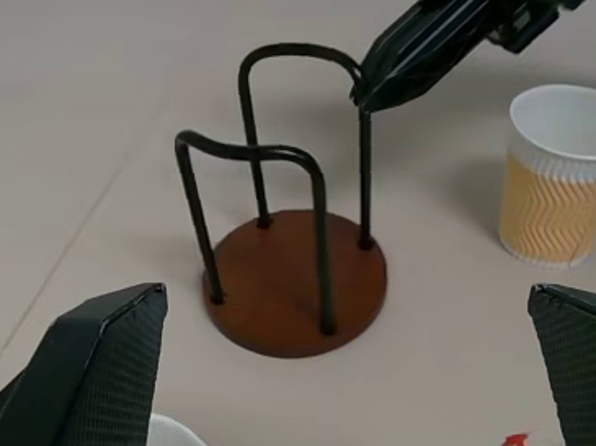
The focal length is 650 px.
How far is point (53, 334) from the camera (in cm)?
7.6
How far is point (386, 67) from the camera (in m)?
0.29
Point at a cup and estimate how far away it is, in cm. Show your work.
Location: (546, 201)
Opposite edges: (567, 267), (586, 88)
Size in the image = √((586 − 567)² + (267 − 88)²) = 180 px
Real size ≈ 10.0 cm
Depth = focal length × real size / size in the image = 650 × 10.0 / 180 = 36.1 cm
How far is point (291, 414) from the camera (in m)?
0.31
